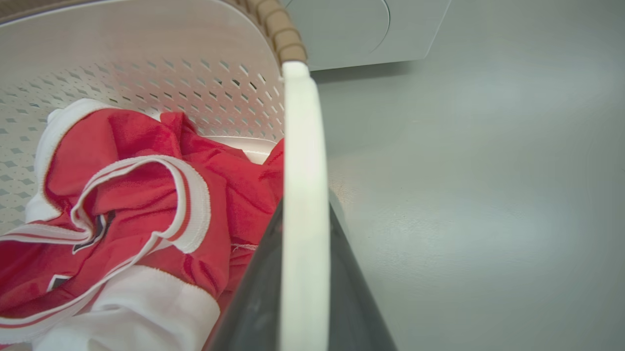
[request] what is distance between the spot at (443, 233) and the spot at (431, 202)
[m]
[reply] 0.038
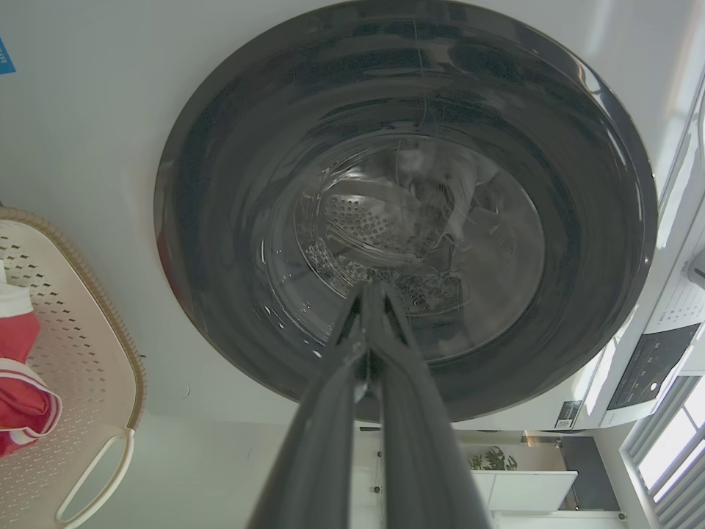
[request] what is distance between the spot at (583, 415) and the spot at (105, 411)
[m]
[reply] 0.645
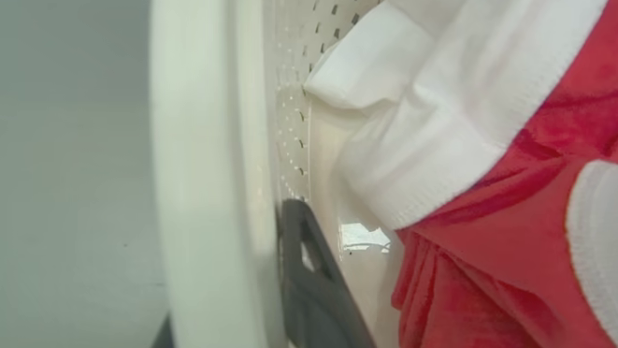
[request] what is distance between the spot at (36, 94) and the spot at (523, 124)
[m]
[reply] 0.229
